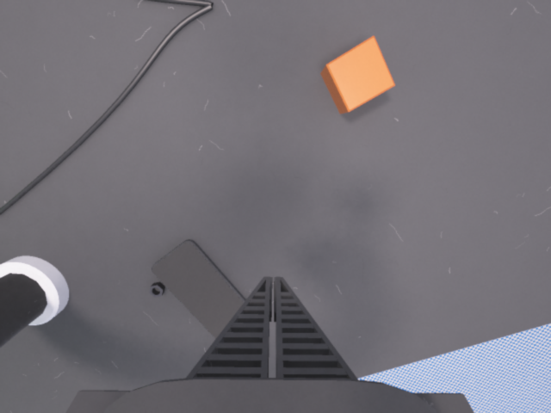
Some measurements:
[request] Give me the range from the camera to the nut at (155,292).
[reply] The nut at (155,292) sits about 35.9 centimetres away.
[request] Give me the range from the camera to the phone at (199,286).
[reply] The phone at (199,286) sits about 34.9 centimetres away.
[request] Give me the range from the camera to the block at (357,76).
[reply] The block at (357,76) sits about 24.4 centimetres away.
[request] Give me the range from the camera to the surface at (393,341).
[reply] The surface at (393,341) sits about 37.1 centimetres away.
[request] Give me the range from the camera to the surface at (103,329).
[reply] The surface at (103,329) sits about 38.2 centimetres away.
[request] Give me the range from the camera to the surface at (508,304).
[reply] The surface at (508,304) sits about 35.0 centimetres away.
